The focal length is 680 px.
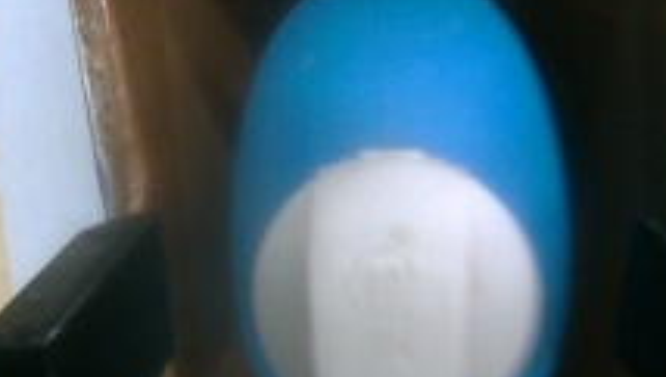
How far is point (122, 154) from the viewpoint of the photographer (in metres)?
0.096

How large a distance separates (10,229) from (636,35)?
0.846ft

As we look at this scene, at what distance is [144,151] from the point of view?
0.318 ft

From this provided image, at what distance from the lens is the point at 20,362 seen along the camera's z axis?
0.066 meters

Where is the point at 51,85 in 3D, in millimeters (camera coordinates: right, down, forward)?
(-117, -42, 282)

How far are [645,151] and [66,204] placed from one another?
0.767ft

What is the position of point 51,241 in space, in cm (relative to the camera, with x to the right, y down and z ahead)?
(-12.1, 2.3, 28.7)

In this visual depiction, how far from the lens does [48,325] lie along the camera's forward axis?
0.068 metres

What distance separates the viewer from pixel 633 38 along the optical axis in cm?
13.2

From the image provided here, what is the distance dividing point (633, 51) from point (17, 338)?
0.388 ft

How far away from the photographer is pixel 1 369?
0.216ft

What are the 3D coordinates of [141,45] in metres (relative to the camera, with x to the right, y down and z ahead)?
(-0.034, -0.025, 0.120)

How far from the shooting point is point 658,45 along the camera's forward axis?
0.120 meters

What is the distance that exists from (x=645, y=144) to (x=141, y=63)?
0.092 m

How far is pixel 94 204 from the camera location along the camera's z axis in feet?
0.930

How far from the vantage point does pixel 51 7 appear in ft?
0.917

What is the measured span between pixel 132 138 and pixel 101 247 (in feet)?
0.066
